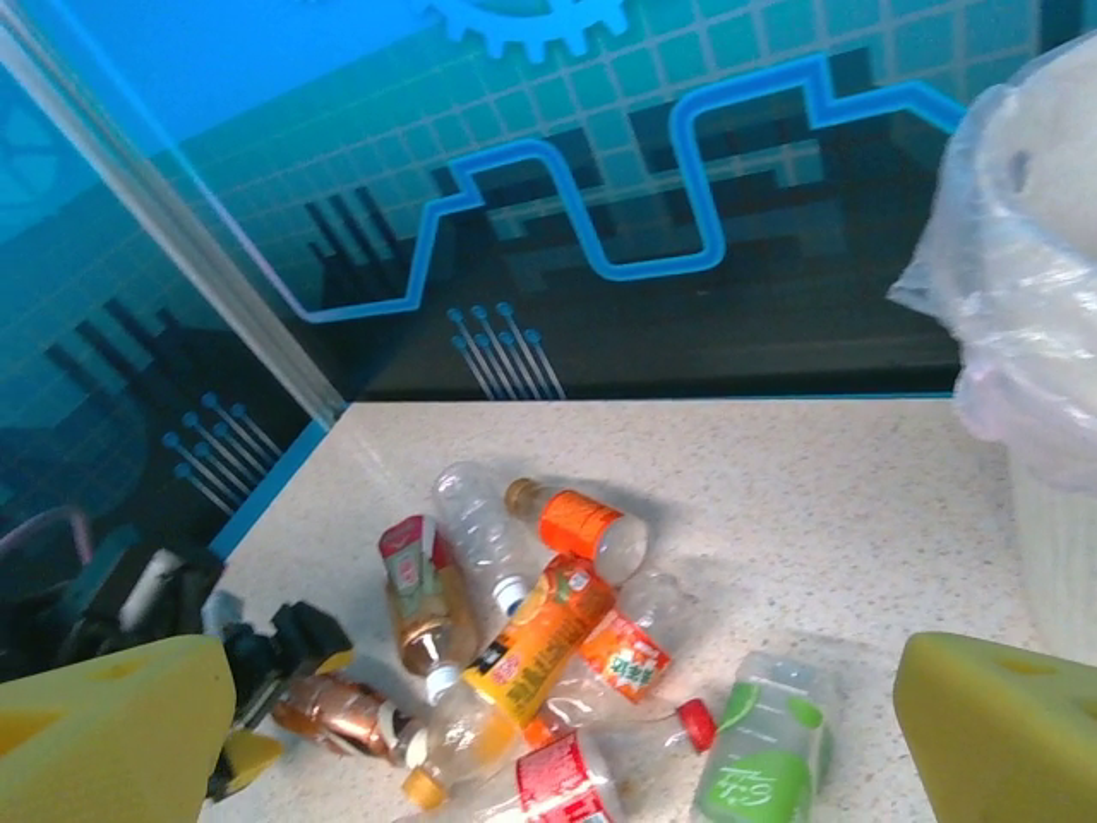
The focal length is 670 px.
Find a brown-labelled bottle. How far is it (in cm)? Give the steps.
Pixel: (429, 595)
Edge pixels: (390, 618), (467, 600)
Size in the image = sqrt((467 - 390)^2 + (618 - 600)^2) = 79 px
Actual size: about 6.6 cm
Depth = focal length * actual size / size in the image = 670 * 6.6 / 79 = 56.0 cm
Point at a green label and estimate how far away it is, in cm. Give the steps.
Pixel: (763, 787)
Edge pixels: (712, 786), (809, 786)
Size in the image = 809 - 712 = 97 px
Actual size: about 5.3 cm
Depth = focal length * actual size / size in the image = 670 * 5.3 / 97 = 36.6 cm
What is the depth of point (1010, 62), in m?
0.401
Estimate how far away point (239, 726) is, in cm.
47.5
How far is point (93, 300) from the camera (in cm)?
78.7
